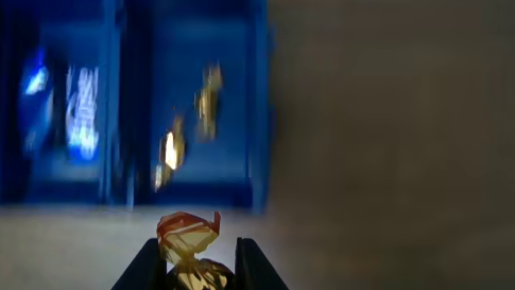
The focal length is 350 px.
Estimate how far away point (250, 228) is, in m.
0.284
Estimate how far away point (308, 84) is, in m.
0.294
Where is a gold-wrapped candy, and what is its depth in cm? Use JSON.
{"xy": [201, 279], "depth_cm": 8.5}
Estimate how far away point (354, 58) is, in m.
0.294
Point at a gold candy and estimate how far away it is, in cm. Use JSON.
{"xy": [207, 97], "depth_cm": 29.3}
